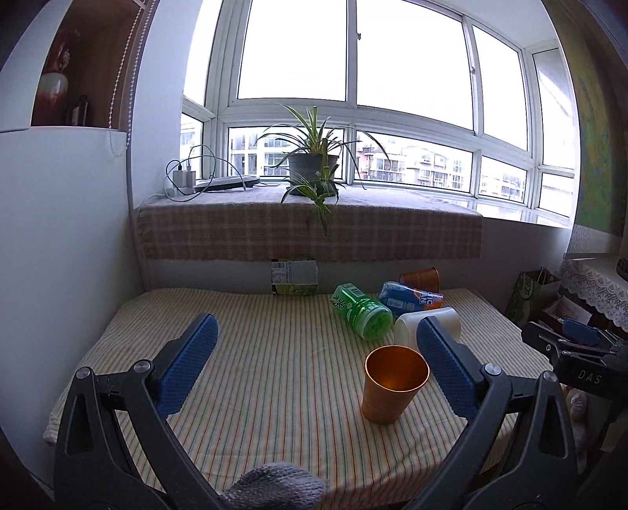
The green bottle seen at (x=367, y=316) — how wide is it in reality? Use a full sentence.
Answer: The true width of the green bottle seen at (x=367, y=316) is 58 millimetres.
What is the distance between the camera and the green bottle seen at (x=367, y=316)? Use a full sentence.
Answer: The range from the camera to the green bottle seen at (x=367, y=316) is 366 millimetres.
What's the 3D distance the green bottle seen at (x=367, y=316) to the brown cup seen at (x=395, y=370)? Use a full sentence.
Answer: The distance separating the green bottle seen at (x=367, y=316) and the brown cup seen at (x=395, y=370) is roughly 119 millimetres.
